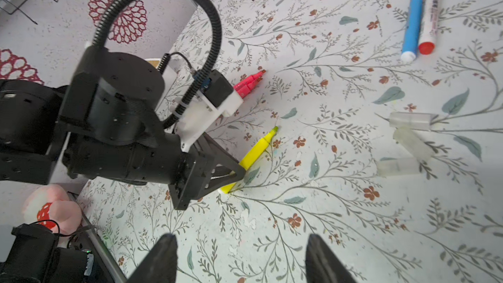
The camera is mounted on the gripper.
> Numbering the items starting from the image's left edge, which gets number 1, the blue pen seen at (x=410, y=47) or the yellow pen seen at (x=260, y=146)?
the yellow pen
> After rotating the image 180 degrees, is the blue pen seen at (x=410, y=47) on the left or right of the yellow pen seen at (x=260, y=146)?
left
